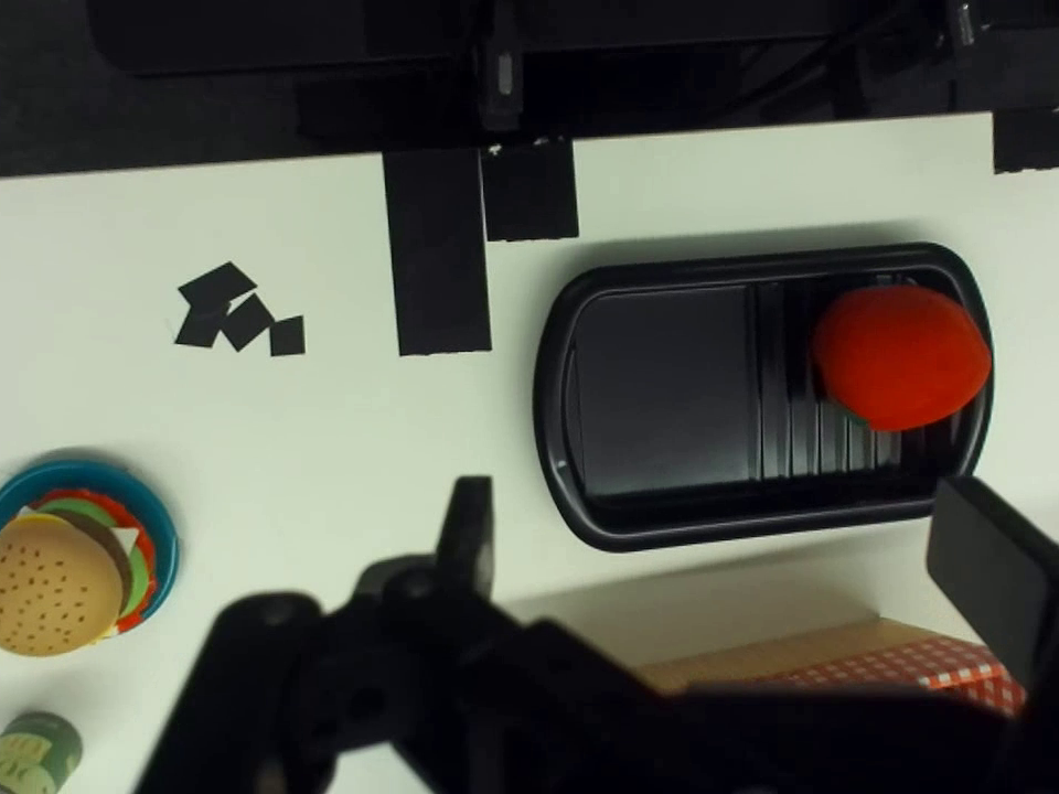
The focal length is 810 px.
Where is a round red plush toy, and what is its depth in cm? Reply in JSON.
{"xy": [900, 357], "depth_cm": 40.1}
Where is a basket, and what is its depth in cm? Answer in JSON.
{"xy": [862, 666], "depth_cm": 43.0}
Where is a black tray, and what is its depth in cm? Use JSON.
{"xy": [664, 387], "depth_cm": 46.0}
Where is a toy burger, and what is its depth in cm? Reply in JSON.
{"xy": [47, 583], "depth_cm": 37.8}
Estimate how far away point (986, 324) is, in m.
0.458
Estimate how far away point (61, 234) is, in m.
0.413
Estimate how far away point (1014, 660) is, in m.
0.131
